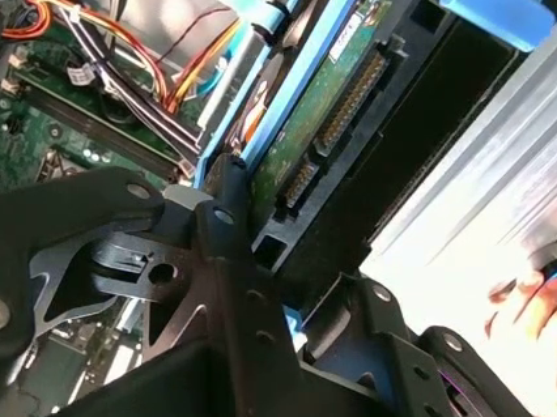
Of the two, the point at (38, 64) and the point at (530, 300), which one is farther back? The point at (530, 300).
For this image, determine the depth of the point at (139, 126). 377 mm.
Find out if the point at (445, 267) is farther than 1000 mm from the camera Nope.
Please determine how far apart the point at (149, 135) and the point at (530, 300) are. 339 mm.
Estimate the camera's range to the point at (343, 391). 90 mm.
